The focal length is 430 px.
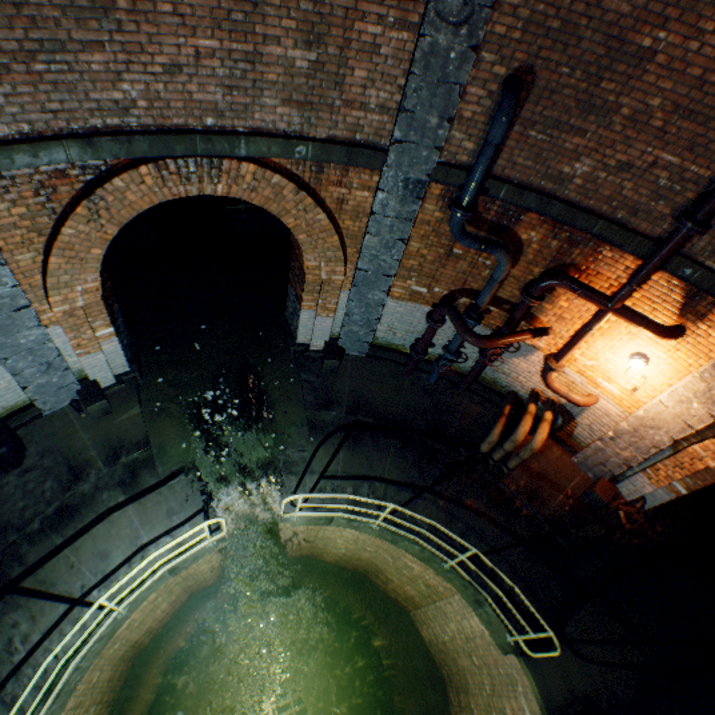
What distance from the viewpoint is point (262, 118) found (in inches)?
206

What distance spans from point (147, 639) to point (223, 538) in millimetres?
4962

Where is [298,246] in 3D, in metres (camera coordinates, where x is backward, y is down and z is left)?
(-7.50, -1.98, 1.05)

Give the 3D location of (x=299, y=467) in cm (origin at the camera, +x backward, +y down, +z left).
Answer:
(-809, 206, 109)

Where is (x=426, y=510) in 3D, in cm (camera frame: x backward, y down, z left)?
(-808, 285, -129)

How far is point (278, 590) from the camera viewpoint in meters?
16.0

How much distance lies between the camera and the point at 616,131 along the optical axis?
5.10m

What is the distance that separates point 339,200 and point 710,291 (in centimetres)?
523

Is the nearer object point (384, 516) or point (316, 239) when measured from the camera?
point (316, 239)

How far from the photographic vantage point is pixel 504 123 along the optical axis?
495cm

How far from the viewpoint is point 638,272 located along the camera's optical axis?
5.79 meters

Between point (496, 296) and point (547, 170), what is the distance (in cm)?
232

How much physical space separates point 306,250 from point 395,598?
9.53m

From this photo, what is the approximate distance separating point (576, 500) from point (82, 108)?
10.0 m

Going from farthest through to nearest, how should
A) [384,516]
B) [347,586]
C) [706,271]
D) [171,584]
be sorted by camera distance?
[347,586]
[171,584]
[384,516]
[706,271]

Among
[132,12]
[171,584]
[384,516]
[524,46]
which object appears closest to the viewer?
[132,12]

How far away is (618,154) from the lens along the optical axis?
527 centimetres

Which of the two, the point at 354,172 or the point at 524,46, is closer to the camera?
the point at 524,46

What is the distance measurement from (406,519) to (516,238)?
5238 mm

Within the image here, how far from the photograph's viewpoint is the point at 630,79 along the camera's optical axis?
15.4 ft

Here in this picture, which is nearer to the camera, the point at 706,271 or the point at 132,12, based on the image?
the point at 132,12

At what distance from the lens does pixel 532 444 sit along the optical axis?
7906 millimetres

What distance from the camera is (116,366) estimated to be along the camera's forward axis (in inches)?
308
